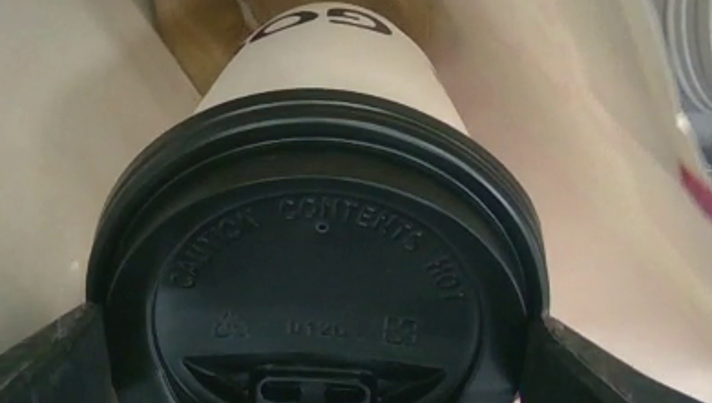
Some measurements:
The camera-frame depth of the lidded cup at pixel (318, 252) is 13.3 centimeters.
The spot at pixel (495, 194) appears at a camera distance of 13.5 centimeters.
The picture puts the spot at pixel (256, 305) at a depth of 13.8 centimeters.
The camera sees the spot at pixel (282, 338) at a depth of 14.1 centimeters.
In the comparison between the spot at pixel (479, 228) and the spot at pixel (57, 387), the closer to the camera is the spot at pixel (57, 387).
